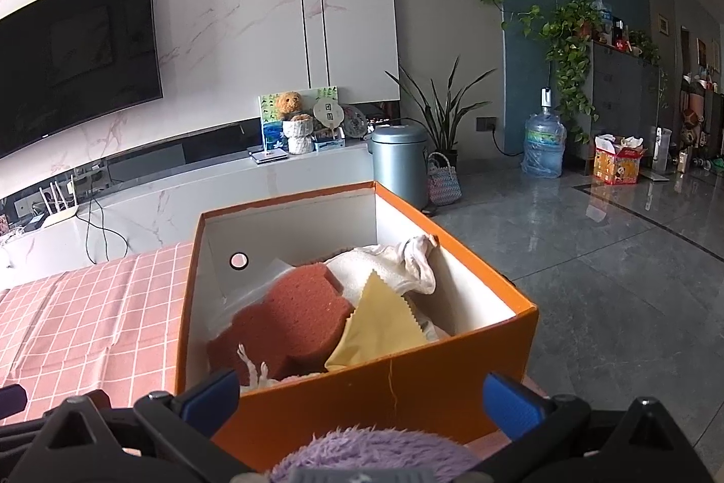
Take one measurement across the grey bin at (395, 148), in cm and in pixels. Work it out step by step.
Physical span ≈ 22.2 cm
Edges: (373, 167), (425, 166)
Span in pixels = √((425 − 373)² + (167 − 166)²) = 52 px
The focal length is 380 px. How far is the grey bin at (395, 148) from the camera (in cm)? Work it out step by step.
Distance = focal length × physical span / span in pixels = 380 × 22.2 / 52 = 162.2 cm
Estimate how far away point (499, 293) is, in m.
0.24
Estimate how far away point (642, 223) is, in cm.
154.7
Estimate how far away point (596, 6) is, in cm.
177.8
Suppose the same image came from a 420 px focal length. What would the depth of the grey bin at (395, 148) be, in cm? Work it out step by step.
Distance = focal length × physical span / span in pixels = 420 × 22.2 / 52 = 179.3 cm
